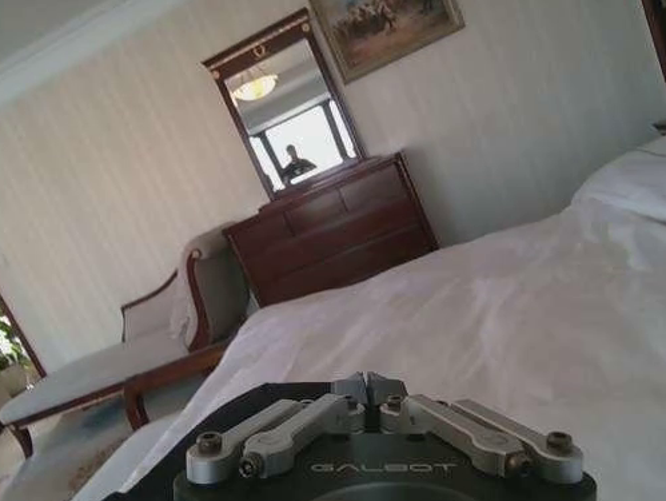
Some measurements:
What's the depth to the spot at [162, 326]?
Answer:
~11.9 feet.
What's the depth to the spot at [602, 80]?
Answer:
~9.8 feet.
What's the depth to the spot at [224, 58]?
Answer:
~10.6 feet.
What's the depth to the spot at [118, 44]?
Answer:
~11.1 feet.
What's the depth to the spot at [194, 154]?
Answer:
~11.3 feet.
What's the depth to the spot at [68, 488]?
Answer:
~8.5 feet.
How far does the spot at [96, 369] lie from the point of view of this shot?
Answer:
~10.8 feet.
